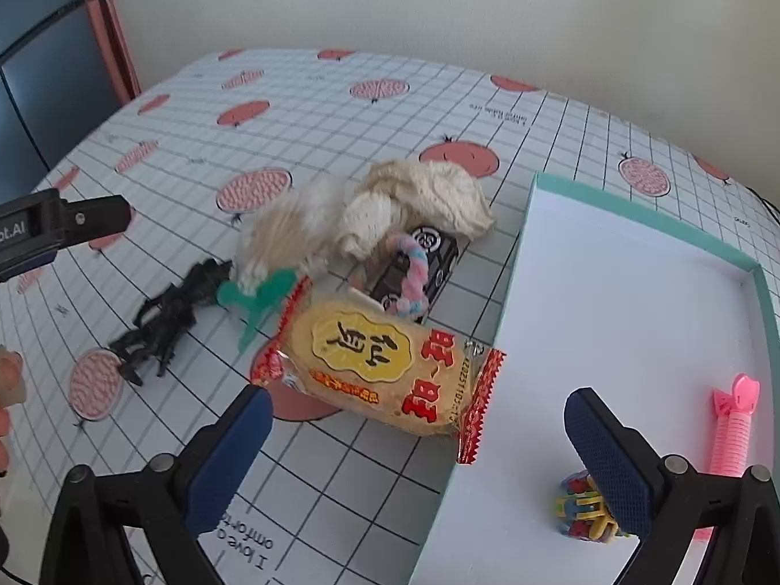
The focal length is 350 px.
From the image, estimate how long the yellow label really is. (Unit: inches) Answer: 1.7 in
